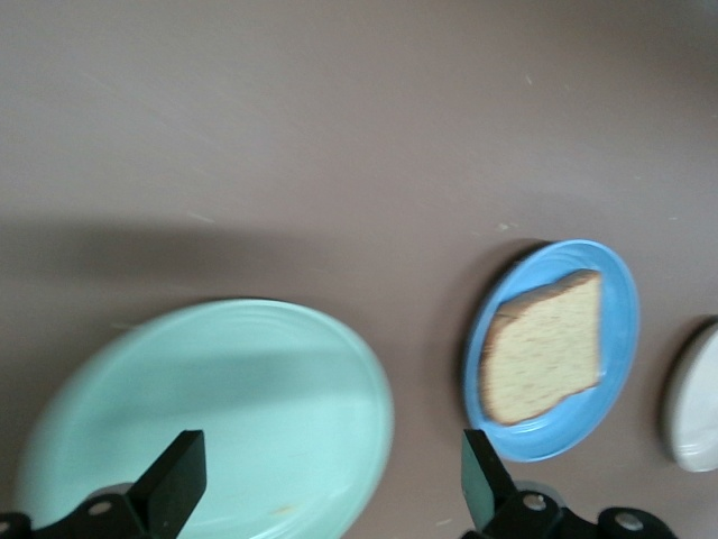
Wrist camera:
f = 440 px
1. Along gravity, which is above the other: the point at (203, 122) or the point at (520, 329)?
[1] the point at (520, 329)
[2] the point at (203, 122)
[1]
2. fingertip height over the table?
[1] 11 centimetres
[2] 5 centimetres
[1]
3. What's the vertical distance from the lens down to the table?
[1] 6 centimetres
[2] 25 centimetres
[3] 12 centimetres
[2]
